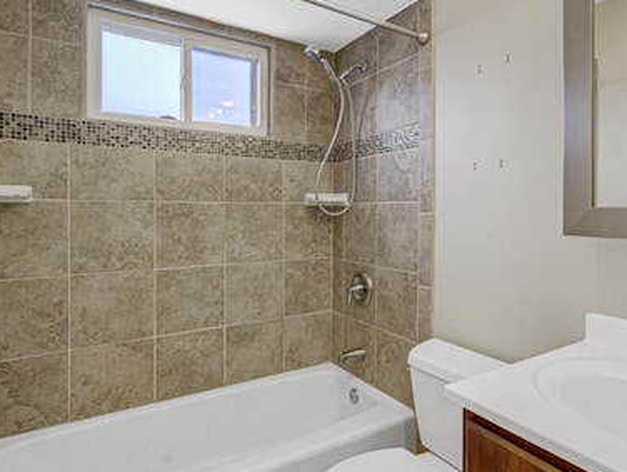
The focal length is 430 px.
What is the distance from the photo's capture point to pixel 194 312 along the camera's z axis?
2069 mm

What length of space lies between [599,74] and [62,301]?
6.64ft

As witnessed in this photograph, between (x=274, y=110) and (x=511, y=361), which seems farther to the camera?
(x=274, y=110)

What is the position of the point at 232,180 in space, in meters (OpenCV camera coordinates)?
(-0.38, -0.27, 2.11)

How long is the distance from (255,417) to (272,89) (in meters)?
1.63

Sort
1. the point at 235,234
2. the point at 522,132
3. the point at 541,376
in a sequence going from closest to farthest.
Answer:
the point at 541,376
the point at 522,132
the point at 235,234

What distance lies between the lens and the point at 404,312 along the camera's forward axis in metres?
1.88

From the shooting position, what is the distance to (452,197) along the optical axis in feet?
5.29

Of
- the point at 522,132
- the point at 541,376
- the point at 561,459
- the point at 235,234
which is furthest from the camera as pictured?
the point at 235,234

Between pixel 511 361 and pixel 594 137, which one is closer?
pixel 594 137

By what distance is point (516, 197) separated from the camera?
1.38m

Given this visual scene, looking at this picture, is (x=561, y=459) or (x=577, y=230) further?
(x=577, y=230)

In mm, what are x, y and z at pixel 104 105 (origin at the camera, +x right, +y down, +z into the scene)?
(-892, -565, 1893)

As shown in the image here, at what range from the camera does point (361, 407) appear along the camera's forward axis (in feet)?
6.79

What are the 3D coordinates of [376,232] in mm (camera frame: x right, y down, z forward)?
(306, -20, 2045)

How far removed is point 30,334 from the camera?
178cm

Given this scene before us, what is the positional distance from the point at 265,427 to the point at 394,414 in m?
0.71

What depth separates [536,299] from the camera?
1332 millimetres

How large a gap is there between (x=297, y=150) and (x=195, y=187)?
56 centimetres

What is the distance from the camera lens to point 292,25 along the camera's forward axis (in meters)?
2.03

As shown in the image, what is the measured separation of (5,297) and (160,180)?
716mm

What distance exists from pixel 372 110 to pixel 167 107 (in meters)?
0.97

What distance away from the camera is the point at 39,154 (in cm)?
174
